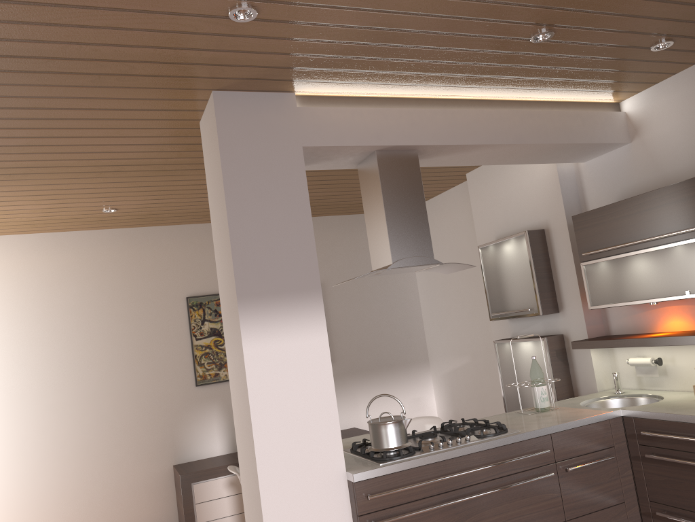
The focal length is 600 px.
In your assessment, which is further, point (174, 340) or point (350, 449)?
point (174, 340)

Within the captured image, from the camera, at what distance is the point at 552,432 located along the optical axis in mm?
3072

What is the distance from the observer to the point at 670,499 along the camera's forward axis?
9.92 feet

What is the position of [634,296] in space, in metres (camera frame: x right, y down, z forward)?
(1.63, 0.20, 3.42)

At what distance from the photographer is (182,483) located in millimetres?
4689

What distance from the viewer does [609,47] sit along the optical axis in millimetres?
2916

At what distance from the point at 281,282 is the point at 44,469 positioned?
336cm

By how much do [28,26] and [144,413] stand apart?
381 centimetres

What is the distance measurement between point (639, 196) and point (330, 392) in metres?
2.03

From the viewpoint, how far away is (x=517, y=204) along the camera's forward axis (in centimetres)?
453

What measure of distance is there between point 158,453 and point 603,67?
4.46 metres

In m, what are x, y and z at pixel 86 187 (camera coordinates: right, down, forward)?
(-1.72, -0.49, 3.97)

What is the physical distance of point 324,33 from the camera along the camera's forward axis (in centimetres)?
239

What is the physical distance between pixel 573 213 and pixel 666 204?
95 cm

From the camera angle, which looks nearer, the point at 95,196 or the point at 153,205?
the point at 95,196

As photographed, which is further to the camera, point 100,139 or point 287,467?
point 100,139

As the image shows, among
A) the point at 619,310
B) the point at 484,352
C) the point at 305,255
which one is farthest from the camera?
the point at 484,352

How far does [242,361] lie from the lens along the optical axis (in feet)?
8.73

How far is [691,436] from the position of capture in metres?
2.88

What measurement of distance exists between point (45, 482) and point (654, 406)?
447 cm

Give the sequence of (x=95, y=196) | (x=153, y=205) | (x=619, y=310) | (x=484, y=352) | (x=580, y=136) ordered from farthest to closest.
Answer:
(x=484, y=352) > (x=153, y=205) > (x=95, y=196) > (x=619, y=310) > (x=580, y=136)

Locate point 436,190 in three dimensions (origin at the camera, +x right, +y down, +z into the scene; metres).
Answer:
(0.83, -0.66, 5.61)

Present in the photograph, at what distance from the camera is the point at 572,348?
12.9 ft
